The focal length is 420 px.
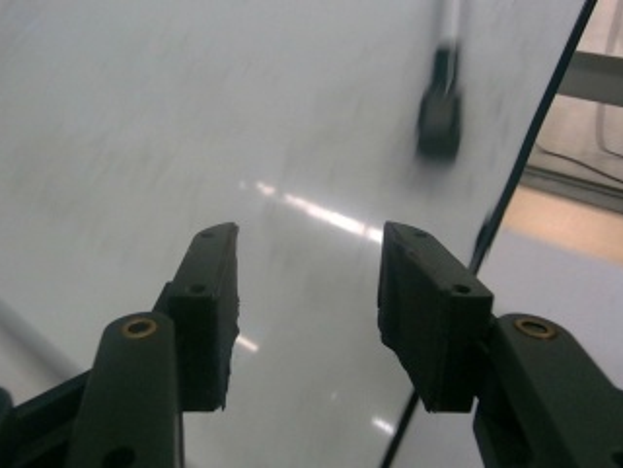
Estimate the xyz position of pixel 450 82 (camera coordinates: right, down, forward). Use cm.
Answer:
(5.6, -6.1, 17.7)

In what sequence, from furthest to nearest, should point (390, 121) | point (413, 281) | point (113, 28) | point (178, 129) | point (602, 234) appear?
1. point (602, 234)
2. point (113, 28)
3. point (178, 129)
4. point (390, 121)
5. point (413, 281)

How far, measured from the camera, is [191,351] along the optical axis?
7.6 cm

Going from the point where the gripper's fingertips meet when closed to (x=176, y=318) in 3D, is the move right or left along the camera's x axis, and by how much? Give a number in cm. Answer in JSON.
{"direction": "left", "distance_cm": 2.2}

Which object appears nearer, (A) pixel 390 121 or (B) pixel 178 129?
(A) pixel 390 121

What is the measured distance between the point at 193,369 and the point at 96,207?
185 millimetres

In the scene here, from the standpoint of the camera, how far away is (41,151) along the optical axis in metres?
0.253

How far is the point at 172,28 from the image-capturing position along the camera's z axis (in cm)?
23.7

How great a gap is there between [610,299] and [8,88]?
0.440m

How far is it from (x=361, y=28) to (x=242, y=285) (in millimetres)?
130

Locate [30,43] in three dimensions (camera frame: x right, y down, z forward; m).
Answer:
(-0.200, -0.136, 0.282)

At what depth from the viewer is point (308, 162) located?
190mm

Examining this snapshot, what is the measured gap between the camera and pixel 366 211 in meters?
0.177

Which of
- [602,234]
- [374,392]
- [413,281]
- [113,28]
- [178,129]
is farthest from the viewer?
[602,234]

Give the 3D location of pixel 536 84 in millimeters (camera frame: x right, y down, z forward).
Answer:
(84, -56, 167)

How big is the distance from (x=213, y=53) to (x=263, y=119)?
5.5 centimetres

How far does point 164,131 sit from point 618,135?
2.020m

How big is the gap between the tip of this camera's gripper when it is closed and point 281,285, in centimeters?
7.2

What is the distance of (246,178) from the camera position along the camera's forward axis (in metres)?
0.200

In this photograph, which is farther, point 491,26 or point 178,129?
point 178,129

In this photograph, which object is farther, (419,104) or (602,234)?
(602,234)

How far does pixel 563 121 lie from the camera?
1823 millimetres

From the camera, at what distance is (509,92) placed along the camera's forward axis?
169 mm

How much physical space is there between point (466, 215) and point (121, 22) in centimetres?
23.4

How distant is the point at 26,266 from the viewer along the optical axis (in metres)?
0.237

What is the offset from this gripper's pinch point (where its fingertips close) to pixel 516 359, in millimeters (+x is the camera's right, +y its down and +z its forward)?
(32, 12, -47)

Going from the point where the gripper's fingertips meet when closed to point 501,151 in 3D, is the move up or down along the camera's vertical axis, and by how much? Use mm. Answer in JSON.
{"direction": "up", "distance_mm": 37}
